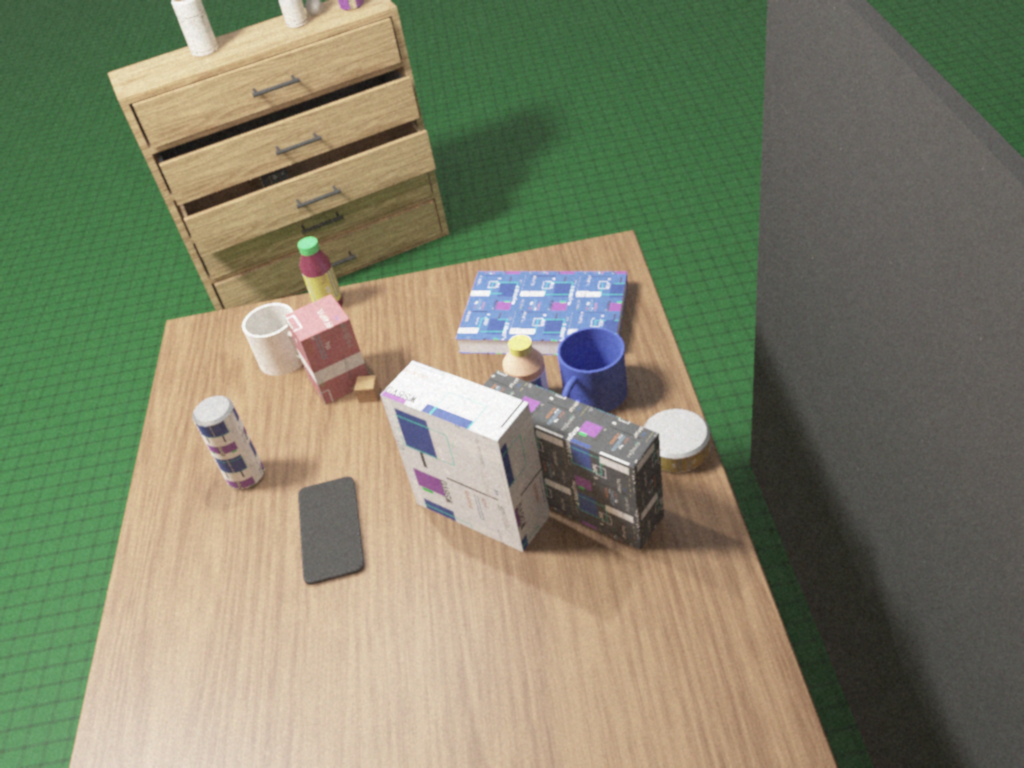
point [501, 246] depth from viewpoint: 2.77 m
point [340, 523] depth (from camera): 1.23 m
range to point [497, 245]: 2.78 m
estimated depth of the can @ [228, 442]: 1.25 m
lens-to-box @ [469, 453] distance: 1.08 m
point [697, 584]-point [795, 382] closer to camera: point [697, 584]
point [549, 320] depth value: 1.43 m
